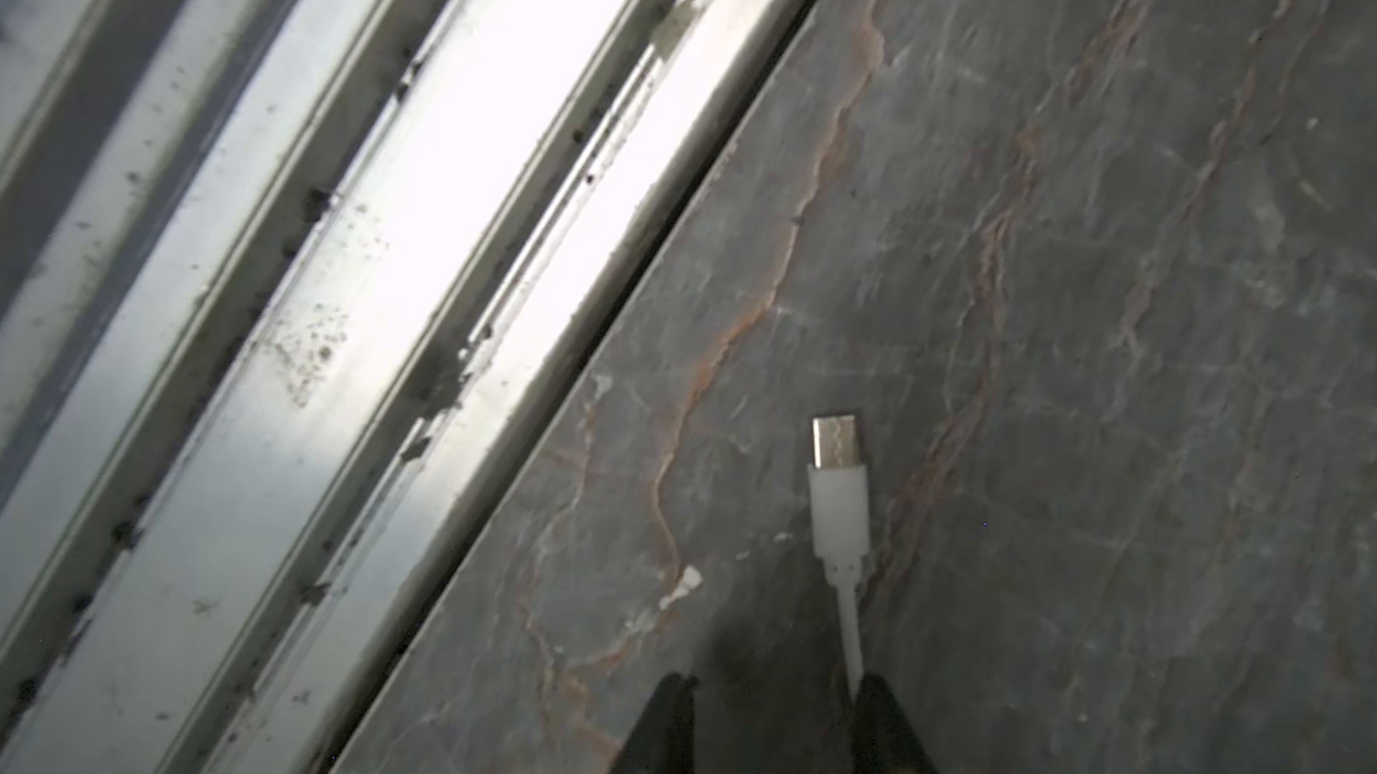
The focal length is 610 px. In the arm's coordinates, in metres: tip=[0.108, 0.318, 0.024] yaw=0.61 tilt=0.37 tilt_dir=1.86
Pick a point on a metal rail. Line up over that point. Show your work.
Metal rail: at (364, 277)
Going straight down, the gripper lands at: (775, 648)
Offset right in the image: about -0.067 m
Offset up in the image: about 0.060 m
Image right, in the arm's axes = (cos(yaw), sin(yaw)) = (cos(0.61), sin(0.61)) = (0.820, 0.573)
Image up, in the arm's axes = (-sin(yaw), cos(yaw)) = (-0.573, 0.820)
Move = offset right * image right + offset up * image up = -0.067 * (0.820, 0.573) + 0.060 * (-0.573, 0.820) = (-0.089, 0.011) m
Target = tip + move = (0.108, 0.318) + (-0.089, 0.011) = (0.019, 0.329) m
Distance to move = sqrt((-0.089)^2 + 0.011^2) = 0.090 m
Lined up before the move (within 0.02 m)? 0.090 >= 0.02, so no
